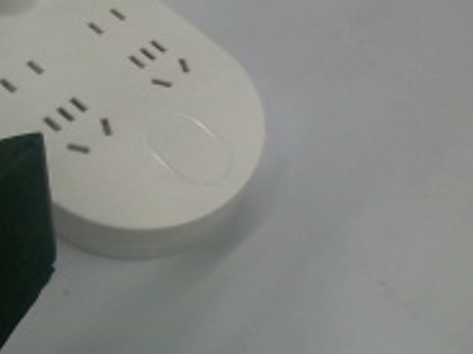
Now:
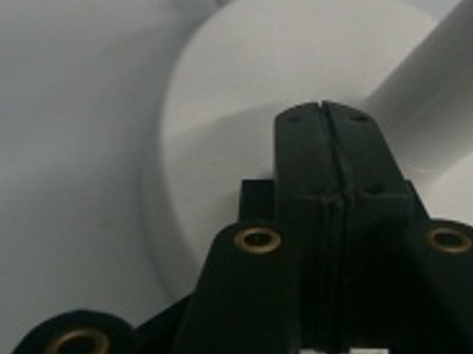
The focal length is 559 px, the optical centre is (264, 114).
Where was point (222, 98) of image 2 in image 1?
out of view
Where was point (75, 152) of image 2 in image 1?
out of view
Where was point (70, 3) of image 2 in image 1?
out of view
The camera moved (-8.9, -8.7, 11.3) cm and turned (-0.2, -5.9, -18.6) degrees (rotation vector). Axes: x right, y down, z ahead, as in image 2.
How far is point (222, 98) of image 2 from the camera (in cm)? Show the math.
In image 1: out of view, so can't triangulate
Estimated depth: about 12.0 cm
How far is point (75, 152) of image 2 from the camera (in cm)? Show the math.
In image 1: out of view, so can't triangulate
Estimated depth: about 13.4 cm
